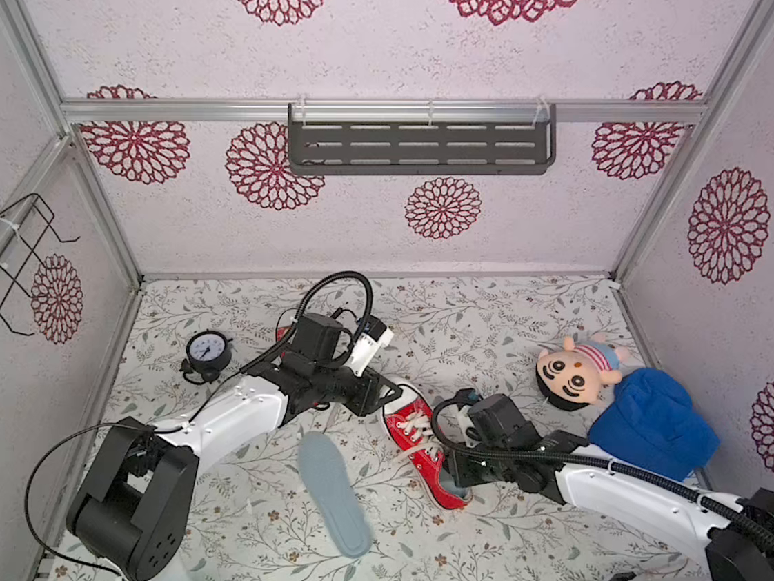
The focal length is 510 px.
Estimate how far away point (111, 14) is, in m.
0.835
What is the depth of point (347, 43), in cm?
87.0
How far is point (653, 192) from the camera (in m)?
1.101
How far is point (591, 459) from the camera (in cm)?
58.2
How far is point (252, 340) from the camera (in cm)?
112.3
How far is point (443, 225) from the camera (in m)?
1.190
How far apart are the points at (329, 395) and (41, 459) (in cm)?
38.8
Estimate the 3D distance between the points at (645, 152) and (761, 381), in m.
0.490
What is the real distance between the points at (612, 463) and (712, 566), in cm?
14.1
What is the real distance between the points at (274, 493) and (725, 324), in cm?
87.3
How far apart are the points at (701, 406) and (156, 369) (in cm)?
110.0
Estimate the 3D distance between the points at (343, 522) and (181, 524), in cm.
41.9
